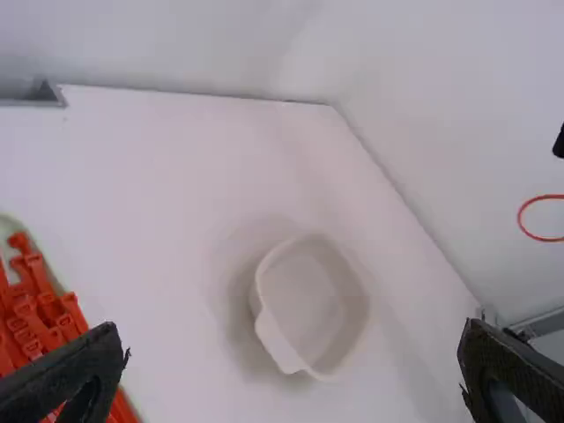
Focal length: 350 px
<question>For this image, determine the depth of the white dish near (310,304). In m, please.</question>
<answer>0.426 metres.</answer>
<question>Where is the white dish near (310,304) left-right relative to the gripper fingers, and how far (m)?</question>
<answer>0.025 metres to the right.</answer>
